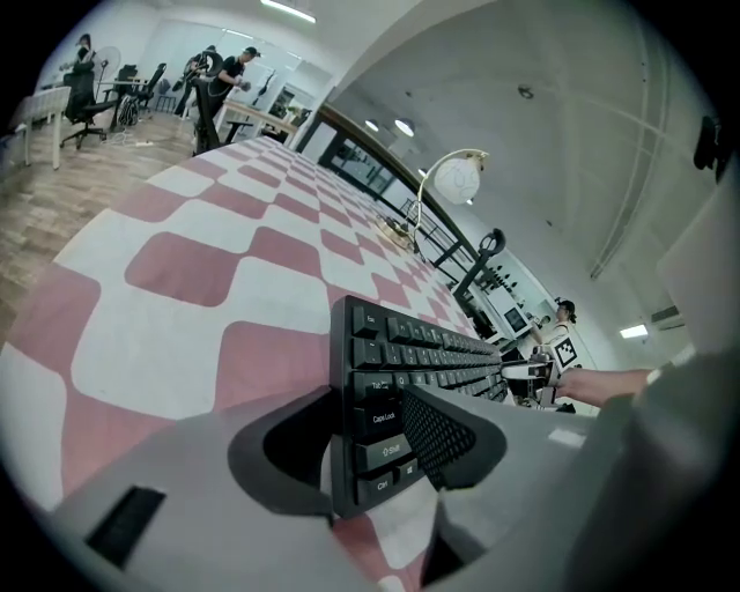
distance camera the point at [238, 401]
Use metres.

0.080 metres.

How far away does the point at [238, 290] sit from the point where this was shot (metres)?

0.125 metres.

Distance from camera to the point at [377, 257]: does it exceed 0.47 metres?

Nope.

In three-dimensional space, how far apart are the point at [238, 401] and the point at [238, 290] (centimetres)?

8.6 centimetres.

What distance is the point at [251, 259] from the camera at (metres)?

0.152 metres.

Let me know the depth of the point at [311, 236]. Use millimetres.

253 millimetres.

